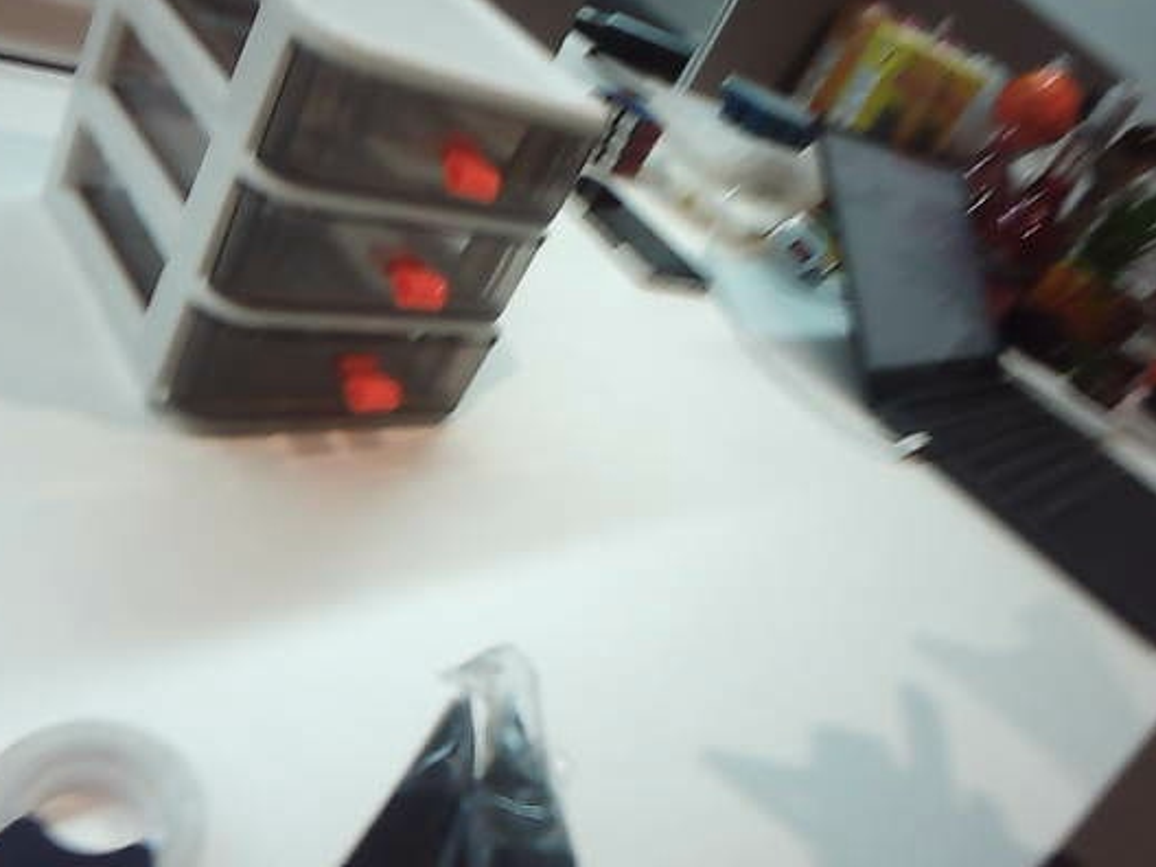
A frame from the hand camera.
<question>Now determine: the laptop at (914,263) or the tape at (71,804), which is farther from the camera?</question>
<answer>laptop</answer>
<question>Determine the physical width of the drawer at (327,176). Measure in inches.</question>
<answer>1.5</answer>
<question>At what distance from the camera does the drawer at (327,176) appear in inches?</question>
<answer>12.9</answer>
